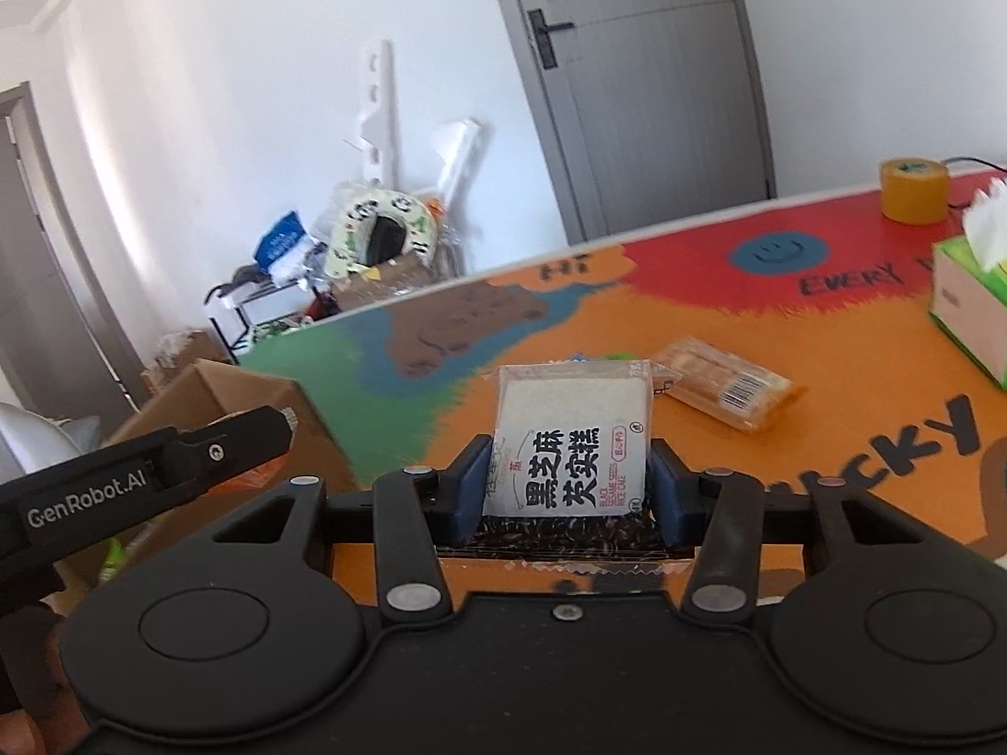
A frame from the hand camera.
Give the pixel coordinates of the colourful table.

x=865, y=352

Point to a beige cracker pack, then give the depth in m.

x=728, y=389, 0.28 m

